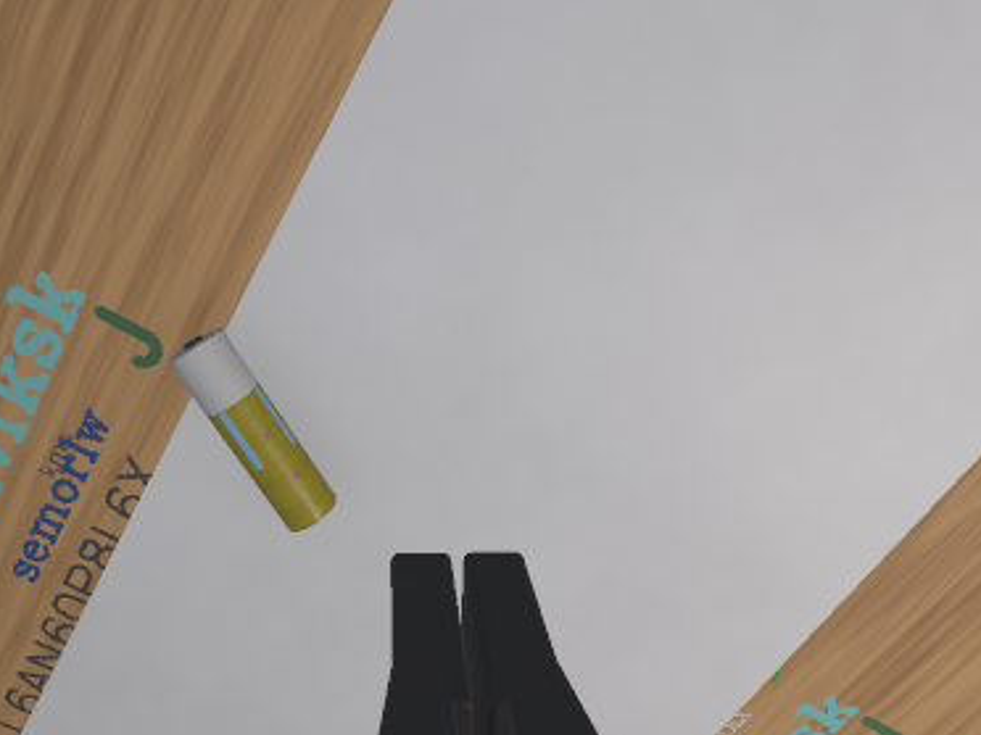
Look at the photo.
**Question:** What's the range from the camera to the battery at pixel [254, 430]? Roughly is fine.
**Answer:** Looks like 8 inches.

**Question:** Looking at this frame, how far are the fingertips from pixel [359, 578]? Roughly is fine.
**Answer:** I'd put it at 5 inches.

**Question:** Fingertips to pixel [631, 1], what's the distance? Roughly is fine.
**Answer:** It measures 6 inches.

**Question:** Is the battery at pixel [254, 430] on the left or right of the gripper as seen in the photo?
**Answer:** I'd say left.

